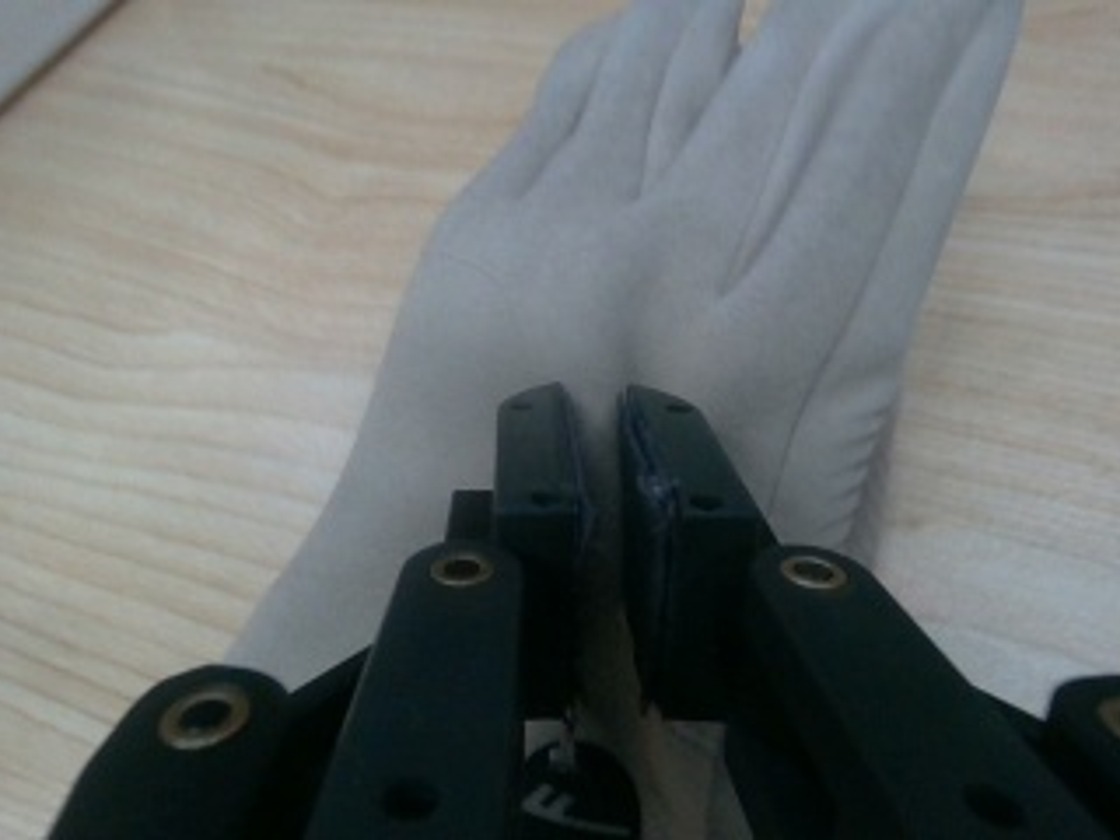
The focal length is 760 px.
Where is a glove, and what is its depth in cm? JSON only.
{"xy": [684, 250], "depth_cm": 11.3}
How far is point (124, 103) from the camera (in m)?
0.224
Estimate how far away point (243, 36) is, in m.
0.236
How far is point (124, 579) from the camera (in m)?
0.140
